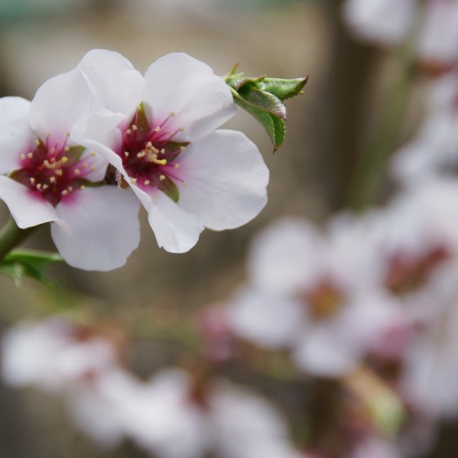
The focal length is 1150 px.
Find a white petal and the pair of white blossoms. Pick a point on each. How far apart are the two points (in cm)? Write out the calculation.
White petal: pixel (158, 210), depth: about 21.7 cm
Pair of white blossoms: pixel (117, 158), depth: about 20.5 cm
Offset in the image plane: about 1.2 cm
Depth offset = 21.7 - 20.5 = 1.2 cm
Distance = sqrt(offset in the image plane^2 + depth offset^2) = sqrt(1.2^2 + 1.2^2) = 1.7 cm
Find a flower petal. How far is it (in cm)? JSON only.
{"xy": [223, 180], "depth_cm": 22.1}
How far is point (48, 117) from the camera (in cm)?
22.3
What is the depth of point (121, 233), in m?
0.22
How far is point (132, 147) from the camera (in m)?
0.23
